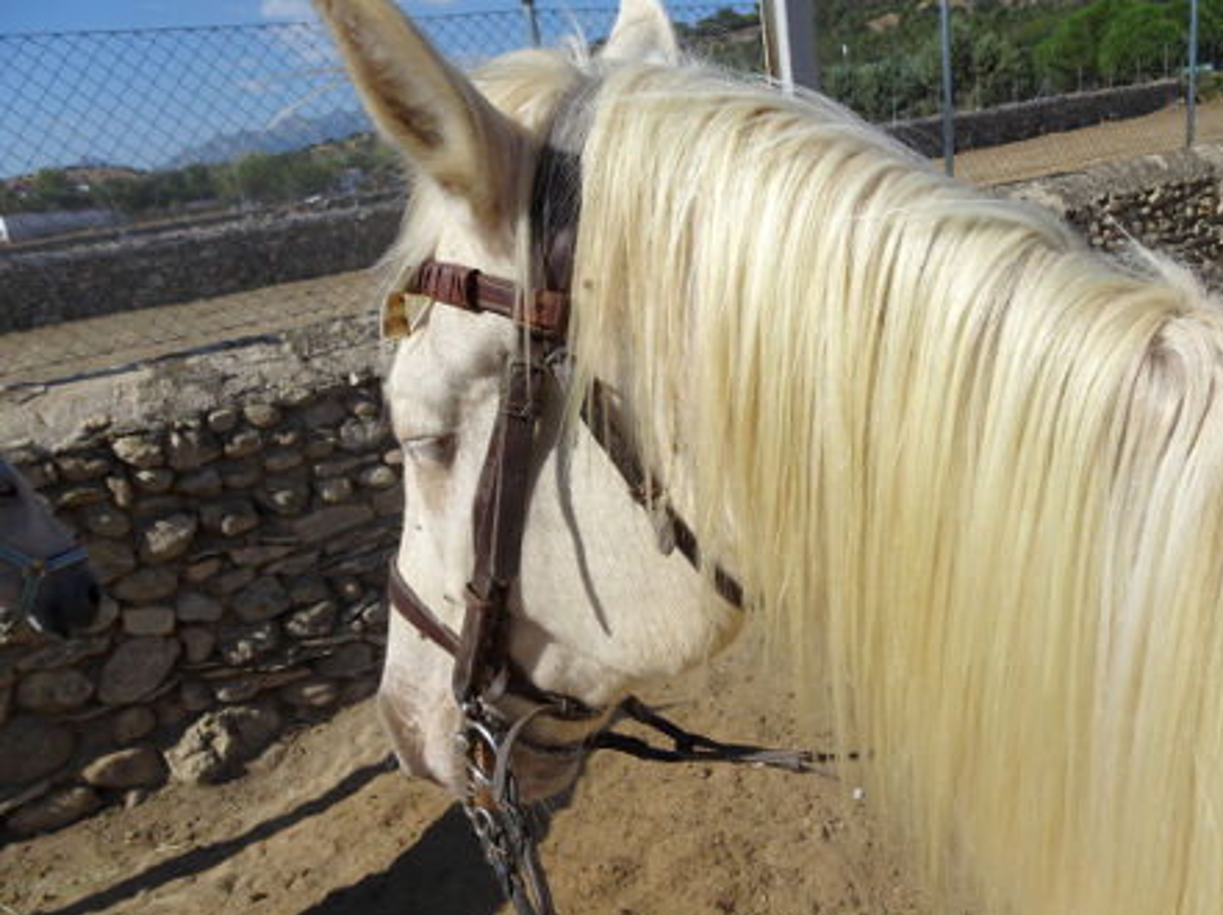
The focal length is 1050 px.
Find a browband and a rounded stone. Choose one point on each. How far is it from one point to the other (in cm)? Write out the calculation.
Browband: at (481, 300), depth ≈ 110.4 cm
Rounded stone: at (126, 769), depth ≈ 280.3 cm
Offset across the image ≈ 159.0 cm
Depth offset = 280.3 - 110.4 = 169.9 cm
Total distance = sqrt(offset across the image^2 + depth offset^2) = sqrt(159.0^2 + 169.9^2) = 232.7 cm
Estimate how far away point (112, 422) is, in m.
2.673
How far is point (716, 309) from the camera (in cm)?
100.1
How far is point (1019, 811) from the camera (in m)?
0.978
